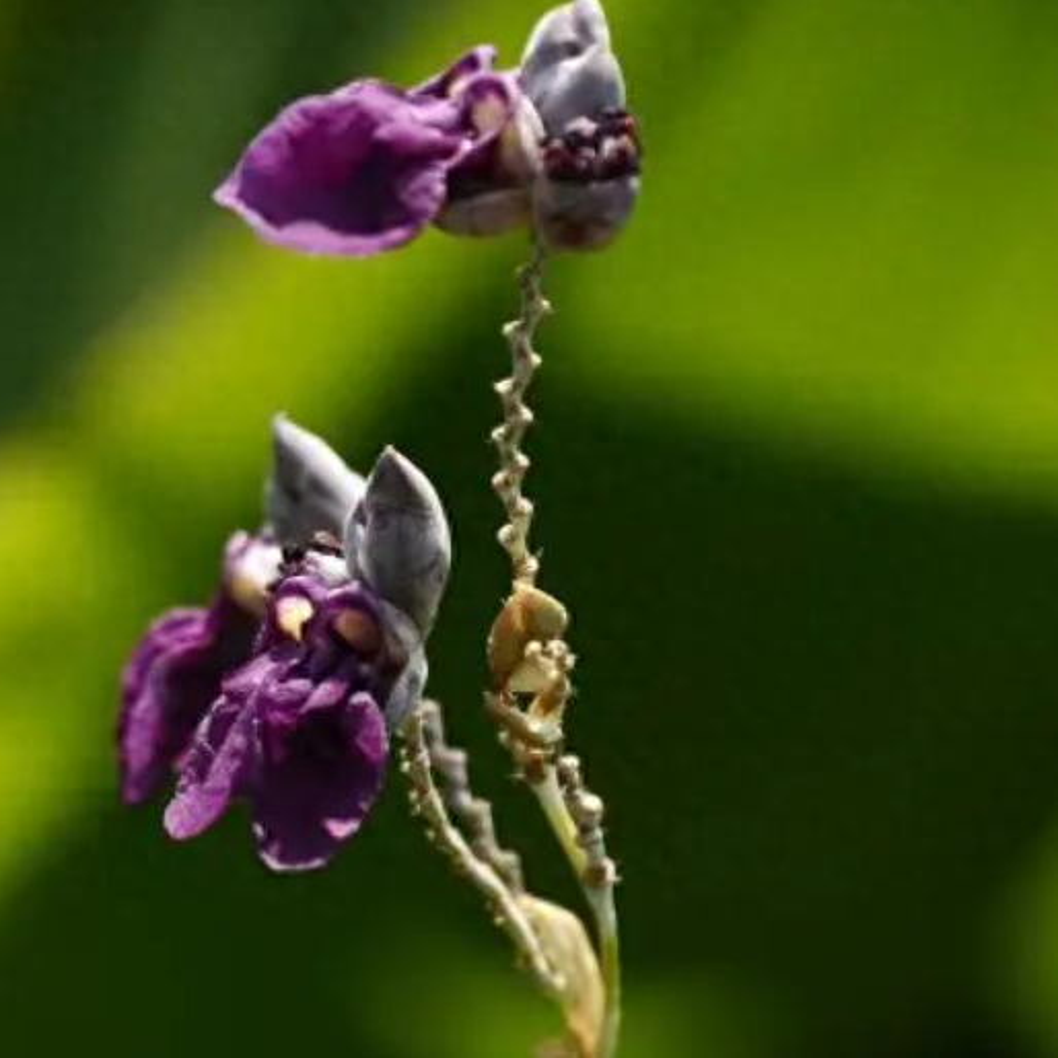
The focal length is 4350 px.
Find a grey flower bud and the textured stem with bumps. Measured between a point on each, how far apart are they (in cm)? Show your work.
Grey flower bud: pixel (400, 538), depth ≈ 21.1 cm
Textured stem with bumps: pixel (519, 416), depth ≈ 20.7 cm
Offset in the image plane ≈ 0.8 cm
Depth offset = 21.1 - 20.7 = 0.4 cm
Distance = sqrt(offset in the image plane^2 + depth offset^2) = sqrt(0.8^2 + 0.4^2) = 0.9 cm
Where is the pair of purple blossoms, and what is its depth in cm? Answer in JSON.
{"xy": [295, 655], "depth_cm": 21.2}
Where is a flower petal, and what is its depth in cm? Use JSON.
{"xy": [346, 171], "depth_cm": 20.9}
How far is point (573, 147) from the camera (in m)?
0.21
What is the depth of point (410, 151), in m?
0.21
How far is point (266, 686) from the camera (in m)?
0.21
